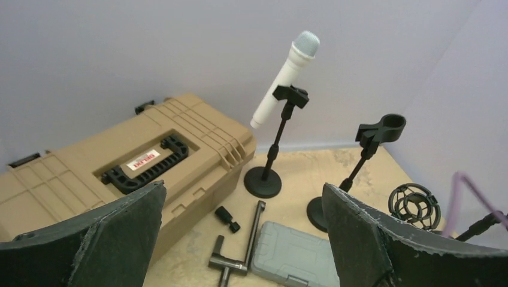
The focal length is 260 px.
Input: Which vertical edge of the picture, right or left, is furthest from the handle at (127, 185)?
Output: right
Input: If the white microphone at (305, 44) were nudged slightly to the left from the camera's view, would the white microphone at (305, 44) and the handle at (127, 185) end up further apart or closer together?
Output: closer together
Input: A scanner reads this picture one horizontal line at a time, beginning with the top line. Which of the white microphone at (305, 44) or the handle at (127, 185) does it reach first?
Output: the white microphone
